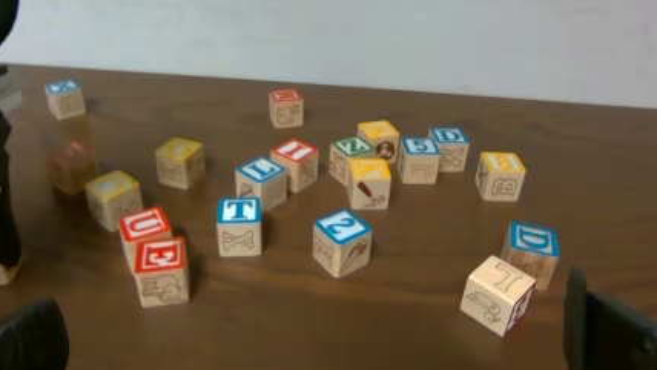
How far forward is the cube located at column 240, row 211, measured from the fingertips along where the gripper points? Answer in centimeters. Tell me briefly.
Answer:
23.1 centimetres forward.
How far forward is the pale block located at column 502, row 171, measured from the fingertips along where the gripper points? Answer in centimeters. Tell me briefly.
Answer:
29.7 centimetres forward.
Checking alignment with the pale block located at column 502, row 171: does the arm go left or right? Tell me briefly.
Answer:
Right, as far as I can tell.
What lateral offset separates the cube located at column 240, row 211 from the gripper's fingertips? Answer in centimeters. Reply in plain English.
Answer:
5.1 centimetres left to line up with the cube located at column 240, row 211.
